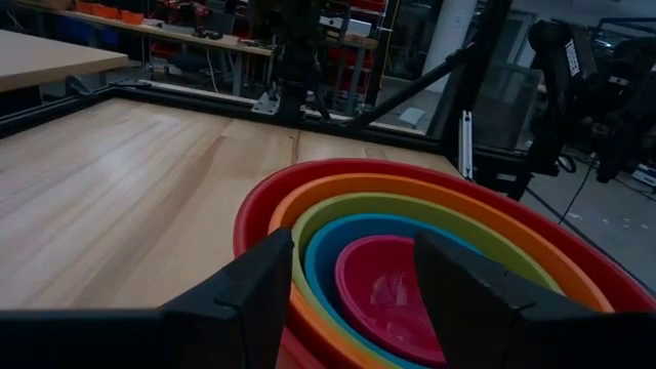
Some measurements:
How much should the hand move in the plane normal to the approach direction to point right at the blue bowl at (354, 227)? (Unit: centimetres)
0.7 to the right, then 5.8 down

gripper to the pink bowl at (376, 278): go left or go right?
right

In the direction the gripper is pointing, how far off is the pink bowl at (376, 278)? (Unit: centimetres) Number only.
11.4

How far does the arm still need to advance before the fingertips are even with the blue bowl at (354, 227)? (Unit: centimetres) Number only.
13.0

